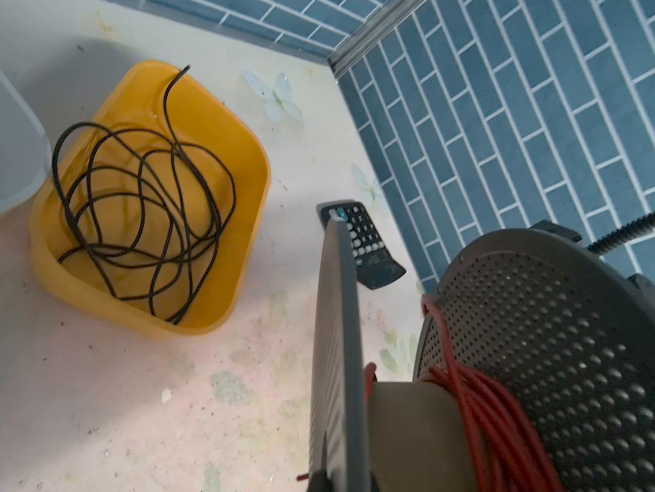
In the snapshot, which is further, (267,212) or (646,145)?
(646,145)

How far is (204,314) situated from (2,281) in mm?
148

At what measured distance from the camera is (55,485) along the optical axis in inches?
10.82

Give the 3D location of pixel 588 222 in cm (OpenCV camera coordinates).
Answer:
(44.2, -3.5, 64.2)

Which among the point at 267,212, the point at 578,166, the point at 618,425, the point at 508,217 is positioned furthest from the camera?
the point at 508,217

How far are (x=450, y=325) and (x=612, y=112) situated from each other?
0.613 m

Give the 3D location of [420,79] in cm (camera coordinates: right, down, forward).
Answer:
(18.5, -30.3, 77.3)

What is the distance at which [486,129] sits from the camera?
2.339ft

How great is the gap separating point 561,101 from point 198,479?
71.5 cm

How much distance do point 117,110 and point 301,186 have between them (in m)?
0.273

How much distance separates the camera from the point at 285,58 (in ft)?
2.252

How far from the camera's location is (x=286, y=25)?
0.696m

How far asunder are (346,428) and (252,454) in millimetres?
367

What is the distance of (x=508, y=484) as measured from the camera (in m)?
0.102

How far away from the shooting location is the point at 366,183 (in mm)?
749

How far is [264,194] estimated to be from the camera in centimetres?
43.4

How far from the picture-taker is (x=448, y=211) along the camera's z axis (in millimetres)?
784

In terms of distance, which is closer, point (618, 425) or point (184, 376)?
point (618, 425)

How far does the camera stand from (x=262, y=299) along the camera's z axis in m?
0.465

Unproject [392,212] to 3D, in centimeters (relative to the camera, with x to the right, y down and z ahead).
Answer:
(14.5, -6.4, 85.8)

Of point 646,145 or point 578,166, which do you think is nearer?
point 646,145

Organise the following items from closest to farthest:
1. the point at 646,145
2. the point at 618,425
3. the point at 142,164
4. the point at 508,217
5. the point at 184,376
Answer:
1. the point at 618,425
2. the point at 184,376
3. the point at 142,164
4. the point at 646,145
5. the point at 508,217

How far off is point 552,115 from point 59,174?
2.274 feet
